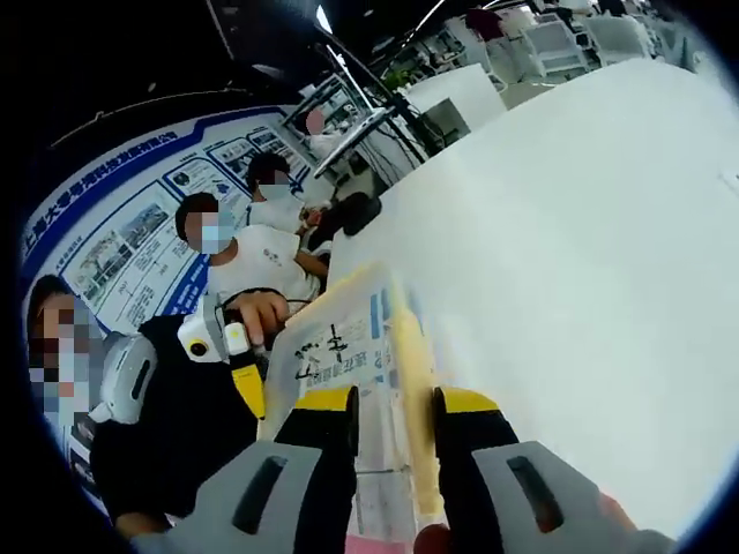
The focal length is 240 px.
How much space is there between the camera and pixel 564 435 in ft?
0.348

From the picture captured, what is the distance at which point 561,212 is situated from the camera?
0.200 metres

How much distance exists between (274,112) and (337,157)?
464.6 cm

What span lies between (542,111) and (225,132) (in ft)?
10.841

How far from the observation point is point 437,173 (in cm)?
41.3

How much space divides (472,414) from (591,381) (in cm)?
11.0

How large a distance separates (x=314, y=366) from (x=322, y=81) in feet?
15.895

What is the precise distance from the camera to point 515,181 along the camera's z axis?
0.266 meters

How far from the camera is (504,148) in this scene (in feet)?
1.075

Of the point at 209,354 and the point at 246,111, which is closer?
the point at 209,354

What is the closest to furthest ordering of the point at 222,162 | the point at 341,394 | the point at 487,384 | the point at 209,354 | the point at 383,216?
the point at 341,394, the point at 487,384, the point at 209,354, the point at 383,216, the point at 222,162

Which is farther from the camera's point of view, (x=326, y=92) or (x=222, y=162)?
(x=326, y=92)

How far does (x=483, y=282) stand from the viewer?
223mm

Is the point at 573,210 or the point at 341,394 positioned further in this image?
the point at 573,210

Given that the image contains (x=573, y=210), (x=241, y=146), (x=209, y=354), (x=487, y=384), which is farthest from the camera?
(x=241, y=146)

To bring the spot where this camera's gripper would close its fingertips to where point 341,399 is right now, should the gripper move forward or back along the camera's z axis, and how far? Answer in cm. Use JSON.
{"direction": "back", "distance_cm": 4.0}

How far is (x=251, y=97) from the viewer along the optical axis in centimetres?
275.3

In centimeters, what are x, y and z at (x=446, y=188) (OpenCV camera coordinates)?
(7.9, -14.6, 36.0)

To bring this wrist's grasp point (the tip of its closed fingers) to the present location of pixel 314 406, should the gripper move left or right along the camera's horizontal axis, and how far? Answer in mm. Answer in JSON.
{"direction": "left", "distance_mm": 42}

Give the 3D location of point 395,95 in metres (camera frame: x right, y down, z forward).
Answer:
(-0.003, -0.595, 0.615)

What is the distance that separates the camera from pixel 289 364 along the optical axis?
0.727ft

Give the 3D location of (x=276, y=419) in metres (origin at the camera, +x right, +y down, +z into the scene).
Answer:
(-0.108, 0.125, 0.176)

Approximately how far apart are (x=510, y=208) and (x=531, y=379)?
0.188 metres

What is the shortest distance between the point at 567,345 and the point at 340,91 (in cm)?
478.1

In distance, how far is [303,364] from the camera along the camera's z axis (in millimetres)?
213

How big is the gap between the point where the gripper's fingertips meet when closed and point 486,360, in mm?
79

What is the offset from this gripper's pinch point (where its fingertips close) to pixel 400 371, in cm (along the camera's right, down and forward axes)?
(-0.9, -0.6, 0.0)
